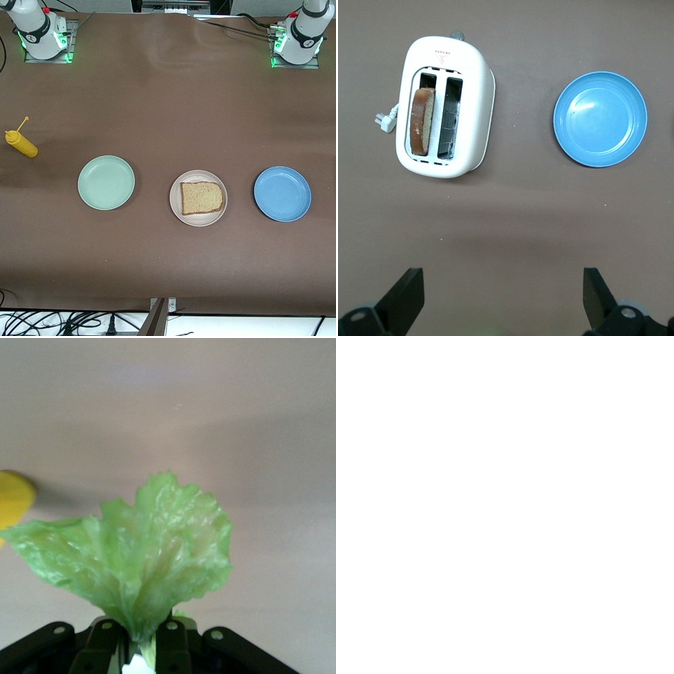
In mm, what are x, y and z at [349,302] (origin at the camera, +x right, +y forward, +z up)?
(-372, 660, -322)

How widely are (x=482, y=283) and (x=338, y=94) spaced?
529mm

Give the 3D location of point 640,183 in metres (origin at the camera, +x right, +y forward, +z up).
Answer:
(0.305, 0.594, -0.036)

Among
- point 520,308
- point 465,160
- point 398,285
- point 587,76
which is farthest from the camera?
point 520,308

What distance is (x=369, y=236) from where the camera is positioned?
638 mm

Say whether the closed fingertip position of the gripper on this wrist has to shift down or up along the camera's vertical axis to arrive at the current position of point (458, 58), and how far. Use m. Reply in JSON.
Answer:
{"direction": "up", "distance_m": 0.232}

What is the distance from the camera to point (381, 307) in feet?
0.39

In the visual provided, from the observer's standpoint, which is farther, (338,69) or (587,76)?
(338,69)

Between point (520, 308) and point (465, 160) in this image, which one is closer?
point (465, 160)

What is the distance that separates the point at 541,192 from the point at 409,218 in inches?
12.09

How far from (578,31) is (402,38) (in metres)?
0.37

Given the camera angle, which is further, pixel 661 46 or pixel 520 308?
pixel 520 308

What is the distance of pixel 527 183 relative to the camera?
606 mm

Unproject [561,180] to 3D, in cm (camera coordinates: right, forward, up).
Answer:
(12.5, 60.2, -2.9)

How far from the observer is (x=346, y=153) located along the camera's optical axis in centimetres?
61.7

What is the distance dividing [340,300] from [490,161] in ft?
1.61

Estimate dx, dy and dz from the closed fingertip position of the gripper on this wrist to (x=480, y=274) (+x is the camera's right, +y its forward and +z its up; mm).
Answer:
(-59, 473, -187)

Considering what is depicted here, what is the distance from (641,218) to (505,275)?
1.125 feet

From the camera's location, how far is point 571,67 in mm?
573

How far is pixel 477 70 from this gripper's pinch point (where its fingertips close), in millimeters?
345

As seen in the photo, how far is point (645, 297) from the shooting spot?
62.5 cm

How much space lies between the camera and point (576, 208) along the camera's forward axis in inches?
23.91

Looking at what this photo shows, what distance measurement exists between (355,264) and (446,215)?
24.6cm

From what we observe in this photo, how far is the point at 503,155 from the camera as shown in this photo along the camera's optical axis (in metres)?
0.60

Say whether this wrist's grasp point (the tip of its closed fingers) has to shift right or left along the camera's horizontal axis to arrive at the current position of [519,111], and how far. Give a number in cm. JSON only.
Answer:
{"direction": "right", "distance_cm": 3.1}

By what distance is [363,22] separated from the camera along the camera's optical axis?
583mm

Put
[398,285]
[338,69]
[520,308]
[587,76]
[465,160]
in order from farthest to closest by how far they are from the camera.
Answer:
[520,308]
[338,69]
[587,76]
[465,160]
[398,285]
